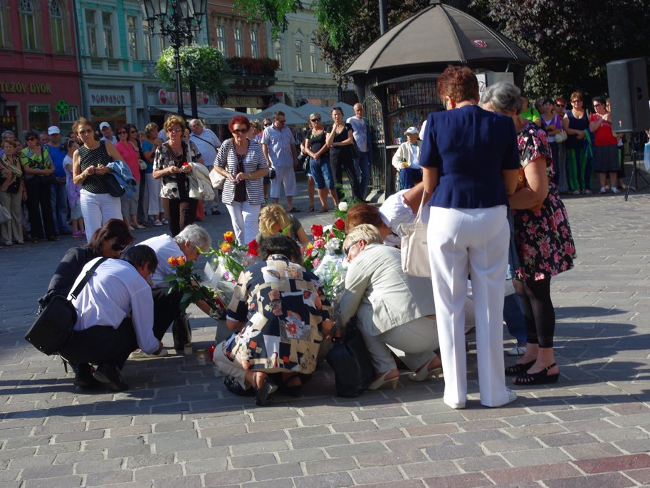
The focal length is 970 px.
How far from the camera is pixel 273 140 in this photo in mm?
19085

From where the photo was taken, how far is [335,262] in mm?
7032

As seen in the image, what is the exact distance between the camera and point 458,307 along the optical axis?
5.59 metres

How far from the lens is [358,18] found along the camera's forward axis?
3170 centimetres

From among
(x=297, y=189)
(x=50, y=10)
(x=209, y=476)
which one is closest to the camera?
(x=209, y=476)

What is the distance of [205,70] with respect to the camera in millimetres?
35771

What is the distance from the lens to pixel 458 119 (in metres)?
5.40

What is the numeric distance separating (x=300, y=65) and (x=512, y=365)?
57914 millimetres

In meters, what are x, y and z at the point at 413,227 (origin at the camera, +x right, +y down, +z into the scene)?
(0.52, -0.10, 5.75)

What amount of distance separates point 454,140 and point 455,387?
4.70 feet

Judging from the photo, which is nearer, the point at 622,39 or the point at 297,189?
the point at 622,39

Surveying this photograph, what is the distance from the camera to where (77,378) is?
6815mm

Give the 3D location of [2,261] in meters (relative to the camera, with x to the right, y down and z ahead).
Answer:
(-4.79, 0.25, 14.41)

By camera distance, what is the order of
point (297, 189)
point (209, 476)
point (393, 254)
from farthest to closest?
1. point (297, 189)
2. point (393, 254)
3. point (209, 476)

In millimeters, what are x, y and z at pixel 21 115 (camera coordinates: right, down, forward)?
(-12018, -5066, 38352)

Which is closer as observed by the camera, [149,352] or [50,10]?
[149,352]

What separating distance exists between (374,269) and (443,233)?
996mm

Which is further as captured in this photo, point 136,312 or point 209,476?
point 136,312

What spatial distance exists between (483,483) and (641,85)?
1422 centimetres

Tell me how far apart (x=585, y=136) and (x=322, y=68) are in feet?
160

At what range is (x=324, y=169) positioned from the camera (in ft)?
60.6

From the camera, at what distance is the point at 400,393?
20.4ft

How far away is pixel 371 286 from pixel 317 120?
12.4 m
